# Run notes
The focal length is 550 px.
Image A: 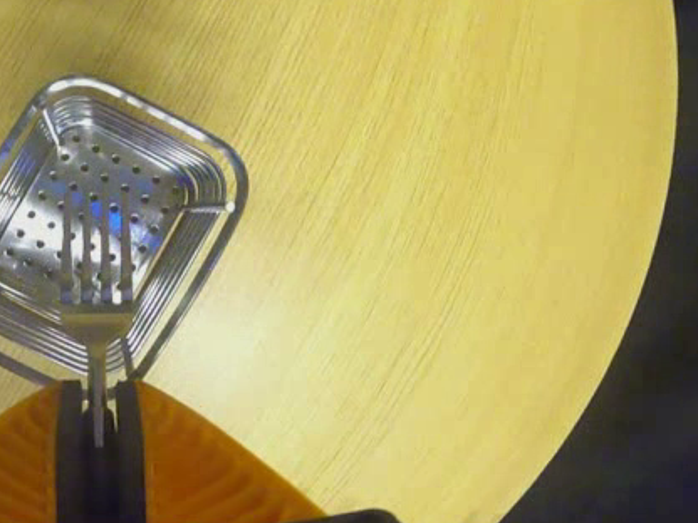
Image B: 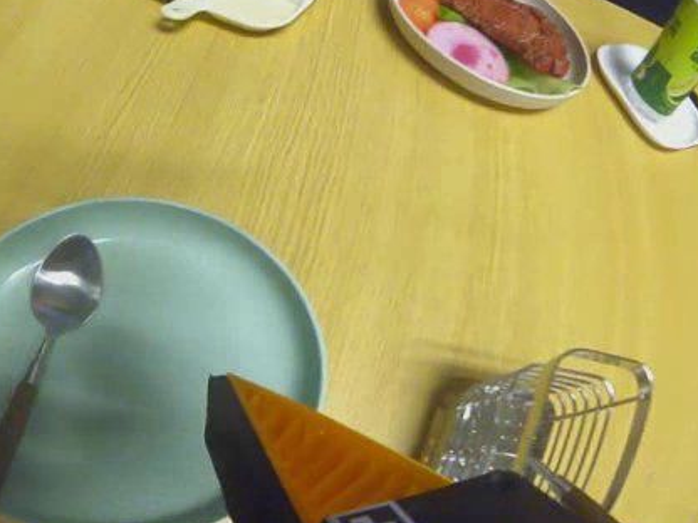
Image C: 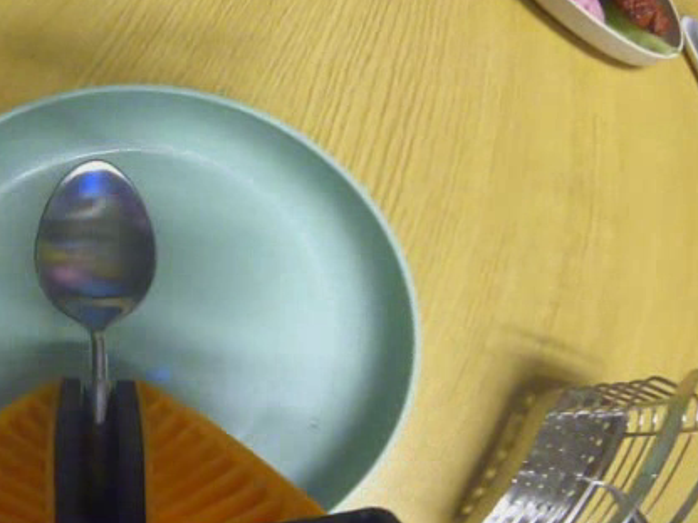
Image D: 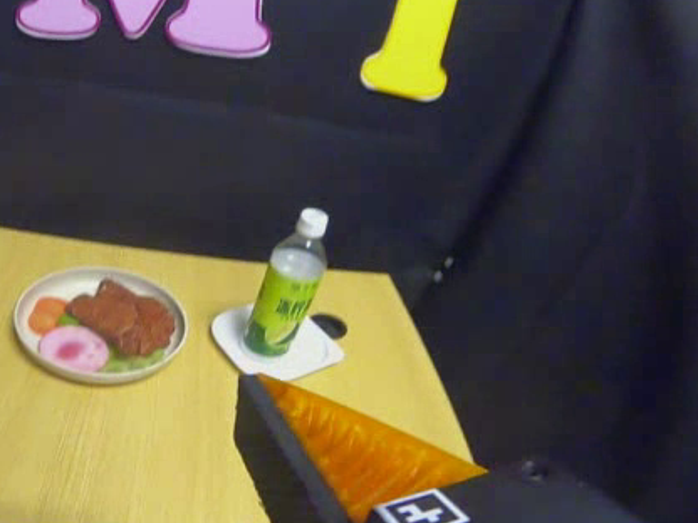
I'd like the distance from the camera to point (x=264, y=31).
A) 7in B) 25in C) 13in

B) 25in

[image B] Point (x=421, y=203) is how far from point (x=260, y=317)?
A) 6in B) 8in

A) 6in

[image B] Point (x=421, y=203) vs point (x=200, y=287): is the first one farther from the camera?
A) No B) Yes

B) Yes

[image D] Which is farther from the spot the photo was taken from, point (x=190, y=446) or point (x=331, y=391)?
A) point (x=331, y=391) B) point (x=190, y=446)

A) point (x=331, y=391)

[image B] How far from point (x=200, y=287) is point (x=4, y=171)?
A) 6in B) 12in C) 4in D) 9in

A) 6in

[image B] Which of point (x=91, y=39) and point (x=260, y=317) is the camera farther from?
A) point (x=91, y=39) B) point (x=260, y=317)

A) point (x=91, y=39)

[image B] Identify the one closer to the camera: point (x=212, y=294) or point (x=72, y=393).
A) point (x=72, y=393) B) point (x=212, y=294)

A) point (x=72, y=393)

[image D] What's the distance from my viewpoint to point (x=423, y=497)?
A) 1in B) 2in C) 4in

C) 4in

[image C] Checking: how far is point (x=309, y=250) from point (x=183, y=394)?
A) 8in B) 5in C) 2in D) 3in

D) 3in

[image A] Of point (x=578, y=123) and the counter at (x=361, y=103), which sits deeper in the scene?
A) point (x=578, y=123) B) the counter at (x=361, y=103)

A) point (x=578, y=123)

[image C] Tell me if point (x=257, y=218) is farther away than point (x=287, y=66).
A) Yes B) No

B) No

